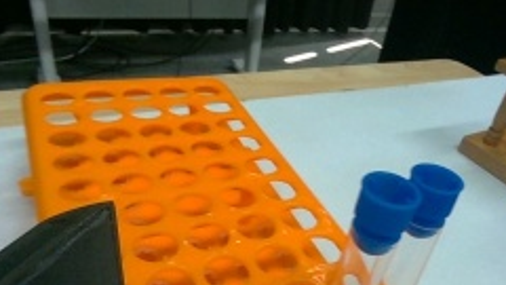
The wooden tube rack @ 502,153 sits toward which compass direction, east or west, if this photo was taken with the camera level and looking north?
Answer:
East
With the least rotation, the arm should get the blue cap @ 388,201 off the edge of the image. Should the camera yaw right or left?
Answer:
Left
